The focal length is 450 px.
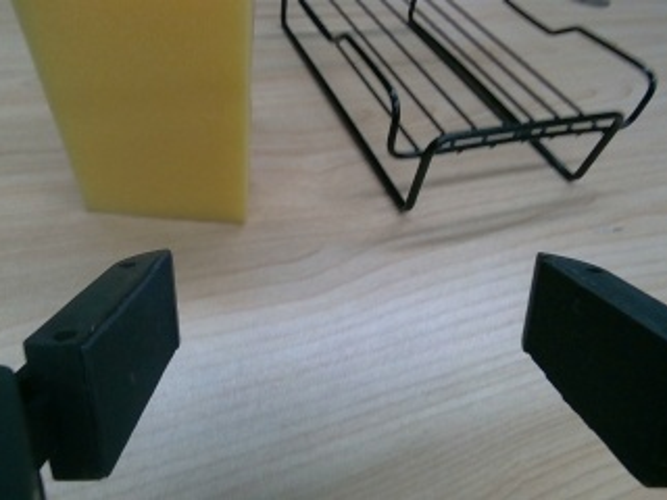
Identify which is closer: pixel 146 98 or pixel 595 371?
pixel 595 371

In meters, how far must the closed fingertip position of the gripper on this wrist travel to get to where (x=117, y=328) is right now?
0.059

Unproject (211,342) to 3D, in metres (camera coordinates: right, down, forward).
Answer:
(-0.044, 0.034, 0.162)

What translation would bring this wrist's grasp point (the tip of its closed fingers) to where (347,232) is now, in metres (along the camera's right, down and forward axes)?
(0.003, -0.016, 0.093)

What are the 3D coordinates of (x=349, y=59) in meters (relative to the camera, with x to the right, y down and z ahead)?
(0.010, -0.130, 0.308)

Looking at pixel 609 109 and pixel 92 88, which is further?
pixel 609 109

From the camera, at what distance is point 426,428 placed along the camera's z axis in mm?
157

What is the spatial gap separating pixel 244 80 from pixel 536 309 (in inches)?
4.37

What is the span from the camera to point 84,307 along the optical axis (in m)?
0.069

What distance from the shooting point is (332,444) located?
148mm

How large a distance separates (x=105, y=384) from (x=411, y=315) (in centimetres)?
13.6

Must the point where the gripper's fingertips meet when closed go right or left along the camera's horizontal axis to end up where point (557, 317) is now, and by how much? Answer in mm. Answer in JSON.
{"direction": "right", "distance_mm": 39}

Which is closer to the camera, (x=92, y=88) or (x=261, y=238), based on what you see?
(x=92, y=88)

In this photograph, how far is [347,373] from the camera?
164 mm

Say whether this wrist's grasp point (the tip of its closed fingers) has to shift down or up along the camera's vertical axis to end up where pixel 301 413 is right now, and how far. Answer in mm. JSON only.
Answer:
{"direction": "down", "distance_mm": 48}

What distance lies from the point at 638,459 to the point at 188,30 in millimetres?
146

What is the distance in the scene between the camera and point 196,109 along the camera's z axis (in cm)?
15.3

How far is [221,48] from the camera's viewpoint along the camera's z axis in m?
0.137

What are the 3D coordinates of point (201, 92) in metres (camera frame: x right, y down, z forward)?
(-0.044, -0.052, 0.148)

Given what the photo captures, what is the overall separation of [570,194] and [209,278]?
195 mm

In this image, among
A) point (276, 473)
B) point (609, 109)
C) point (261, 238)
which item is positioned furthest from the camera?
point (609, 109)

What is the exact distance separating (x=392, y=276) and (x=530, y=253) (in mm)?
71

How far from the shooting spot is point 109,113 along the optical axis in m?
0.153

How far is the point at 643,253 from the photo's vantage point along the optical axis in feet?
0.755

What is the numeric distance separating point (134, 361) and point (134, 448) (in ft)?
0.268

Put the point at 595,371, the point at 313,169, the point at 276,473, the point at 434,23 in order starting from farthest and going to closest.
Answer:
the point at 434,23
the point at 313,169
the point at 276,473
the point at 595,371

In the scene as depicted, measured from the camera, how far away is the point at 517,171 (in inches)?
10.06
